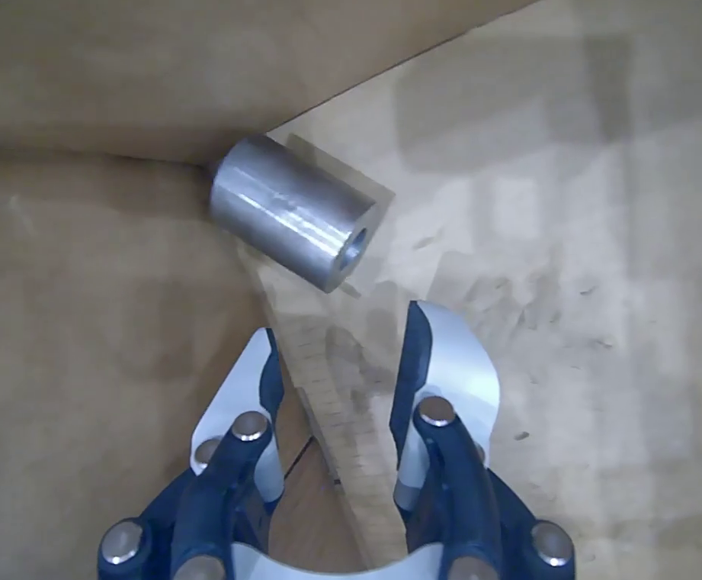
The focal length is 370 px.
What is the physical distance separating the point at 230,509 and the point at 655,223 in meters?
0.160

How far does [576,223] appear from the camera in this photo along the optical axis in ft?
0.445

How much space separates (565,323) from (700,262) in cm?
5.1

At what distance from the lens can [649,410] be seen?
14.1 centimetres

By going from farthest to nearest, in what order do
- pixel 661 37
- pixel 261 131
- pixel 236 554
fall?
1. pixel 261 131
2. pixel 661 37
3. pixel 236 554

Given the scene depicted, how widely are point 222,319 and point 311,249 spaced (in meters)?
0.059

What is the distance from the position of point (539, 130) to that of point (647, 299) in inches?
2.96

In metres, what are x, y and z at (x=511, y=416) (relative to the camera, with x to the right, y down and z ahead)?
(0.071, 0.058, 0.159)

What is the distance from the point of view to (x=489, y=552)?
57 mm

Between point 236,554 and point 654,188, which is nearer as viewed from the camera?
point 236,554

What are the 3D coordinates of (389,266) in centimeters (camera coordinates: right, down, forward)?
(1.6, -0.8, 16.3)

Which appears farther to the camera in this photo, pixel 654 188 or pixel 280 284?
pixel 280 284

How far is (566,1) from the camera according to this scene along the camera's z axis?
123 mm

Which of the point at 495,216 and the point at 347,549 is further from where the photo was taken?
the point at 347,549

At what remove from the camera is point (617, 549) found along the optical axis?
0.516 ft

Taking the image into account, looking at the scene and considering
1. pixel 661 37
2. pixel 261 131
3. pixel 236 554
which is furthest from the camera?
pixel 261 131

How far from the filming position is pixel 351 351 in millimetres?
177

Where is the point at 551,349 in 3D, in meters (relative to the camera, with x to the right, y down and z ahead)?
(0.082, 0.026, 0.148)

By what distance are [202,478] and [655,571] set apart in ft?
0.709

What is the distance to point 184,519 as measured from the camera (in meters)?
0.064

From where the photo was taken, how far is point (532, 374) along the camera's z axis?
0.152 meters

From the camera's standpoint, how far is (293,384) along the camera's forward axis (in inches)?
7.61

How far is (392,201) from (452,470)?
112 mm
